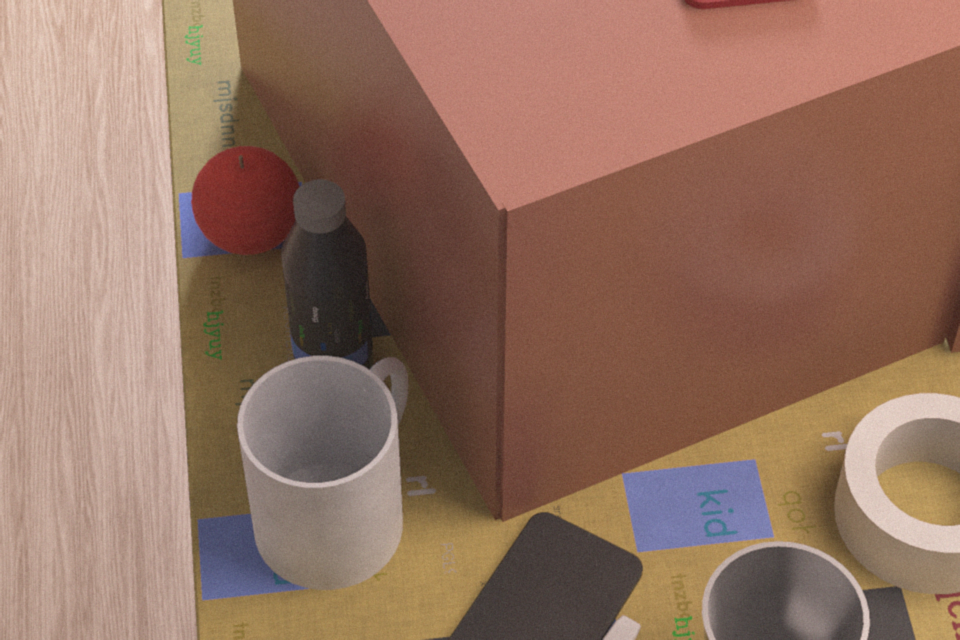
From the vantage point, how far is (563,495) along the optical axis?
1.325 m

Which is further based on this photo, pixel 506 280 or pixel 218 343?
pixel 218 343

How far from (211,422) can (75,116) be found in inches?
45.20

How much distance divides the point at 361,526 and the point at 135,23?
139.7cm

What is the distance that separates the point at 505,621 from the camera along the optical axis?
1.266m

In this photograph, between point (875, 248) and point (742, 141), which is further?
point (875, 248)

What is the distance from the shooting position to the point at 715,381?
1303 mm

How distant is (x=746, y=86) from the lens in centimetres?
113.3

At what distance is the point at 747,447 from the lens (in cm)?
134.9

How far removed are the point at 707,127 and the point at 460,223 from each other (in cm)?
14.1

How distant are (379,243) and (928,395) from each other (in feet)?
1.138

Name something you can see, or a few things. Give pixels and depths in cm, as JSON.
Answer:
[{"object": "bottle", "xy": [327, 278], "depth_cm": 128.4}]

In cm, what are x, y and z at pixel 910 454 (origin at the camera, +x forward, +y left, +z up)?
(133.5, -26.4, -8.3)

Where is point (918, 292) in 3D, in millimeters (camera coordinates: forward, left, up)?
(1333, -269, 17)

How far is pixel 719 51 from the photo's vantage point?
114.8 cm

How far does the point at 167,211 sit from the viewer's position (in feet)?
7.711

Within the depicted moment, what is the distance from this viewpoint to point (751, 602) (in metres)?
1.213

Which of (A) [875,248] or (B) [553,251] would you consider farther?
(A) [875,248]
